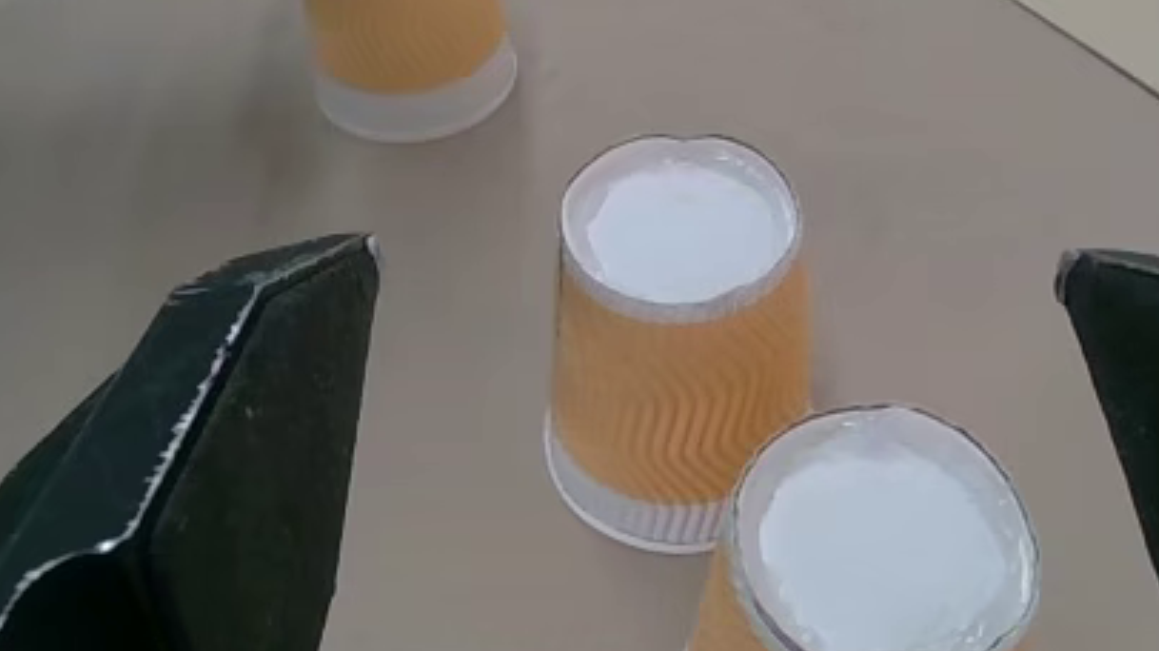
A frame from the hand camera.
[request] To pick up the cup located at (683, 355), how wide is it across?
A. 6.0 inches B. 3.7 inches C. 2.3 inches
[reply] C. 2.3 inches
